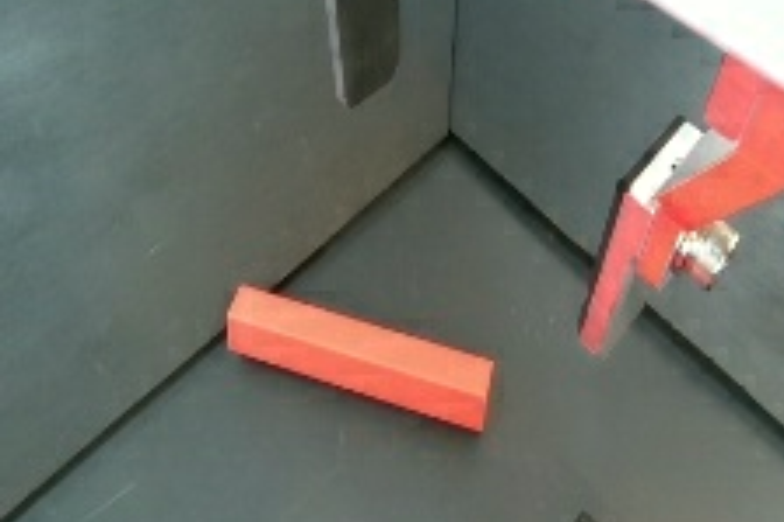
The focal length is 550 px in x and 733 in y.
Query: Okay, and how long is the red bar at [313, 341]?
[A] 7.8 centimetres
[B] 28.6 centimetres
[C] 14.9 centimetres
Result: C
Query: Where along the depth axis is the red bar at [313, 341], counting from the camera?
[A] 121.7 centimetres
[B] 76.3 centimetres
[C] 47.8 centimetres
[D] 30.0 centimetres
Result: D
